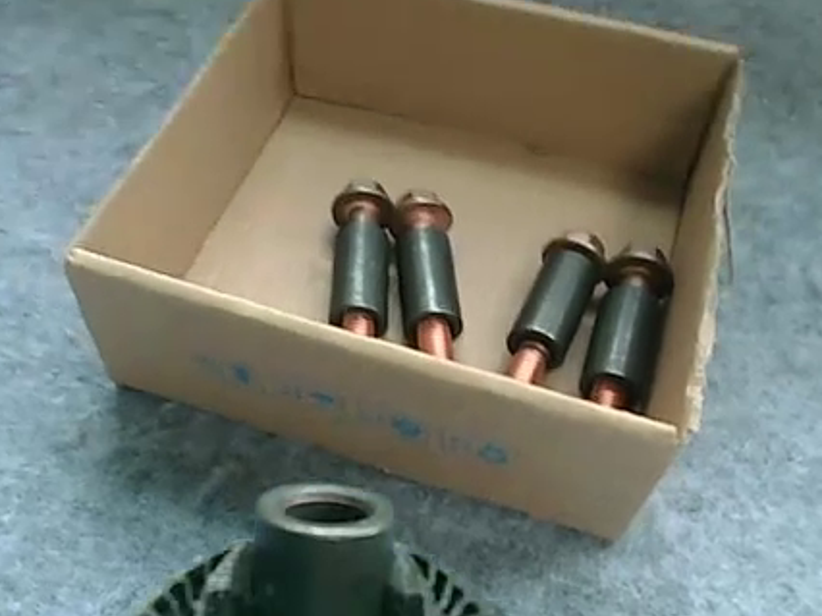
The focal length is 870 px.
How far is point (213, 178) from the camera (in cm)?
28.3
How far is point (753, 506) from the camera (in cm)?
23.8
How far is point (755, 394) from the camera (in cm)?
25.9
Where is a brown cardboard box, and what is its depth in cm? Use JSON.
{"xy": [550, 120], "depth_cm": 30.6}
